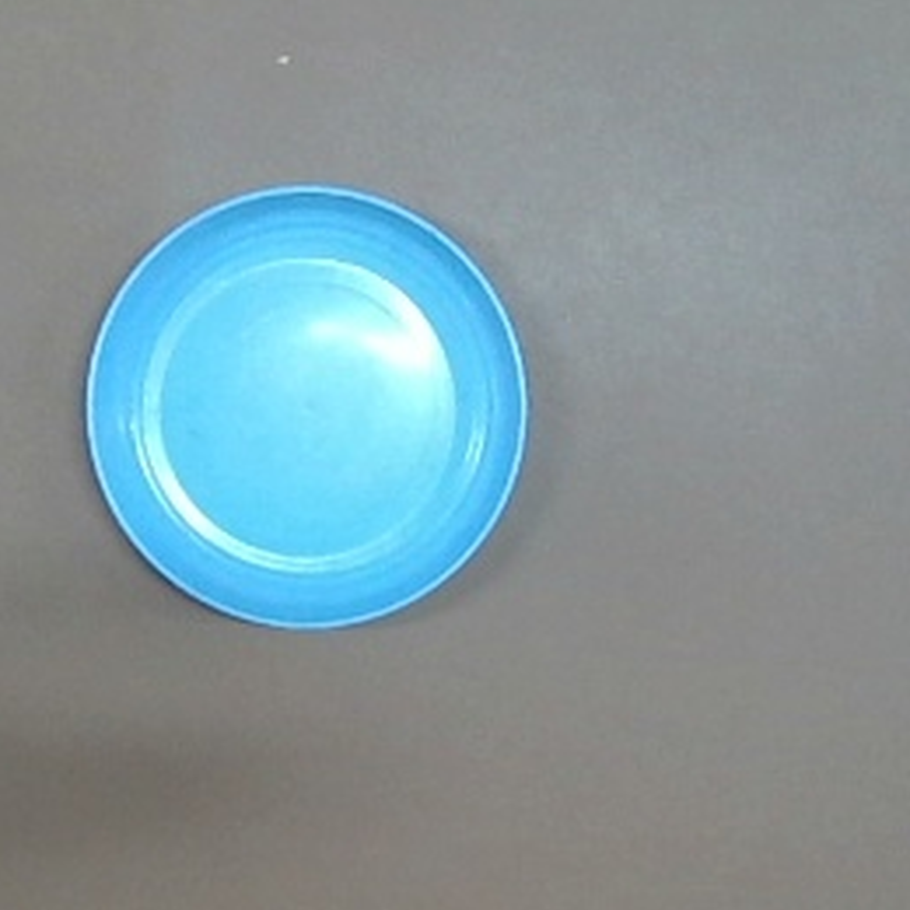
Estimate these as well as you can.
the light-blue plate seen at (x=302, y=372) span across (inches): 7.8
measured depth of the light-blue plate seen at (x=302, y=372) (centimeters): 62.6
